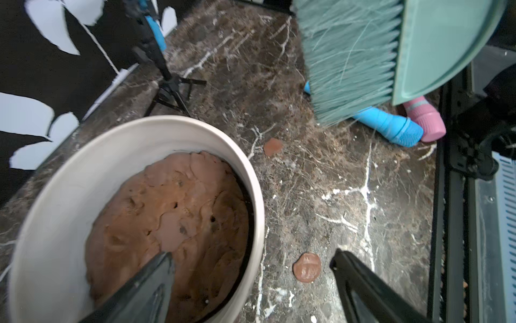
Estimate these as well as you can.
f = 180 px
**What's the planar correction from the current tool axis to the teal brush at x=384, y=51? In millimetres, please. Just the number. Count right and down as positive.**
(+91, -92)

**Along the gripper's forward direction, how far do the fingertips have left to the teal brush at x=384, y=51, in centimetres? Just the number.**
8.1

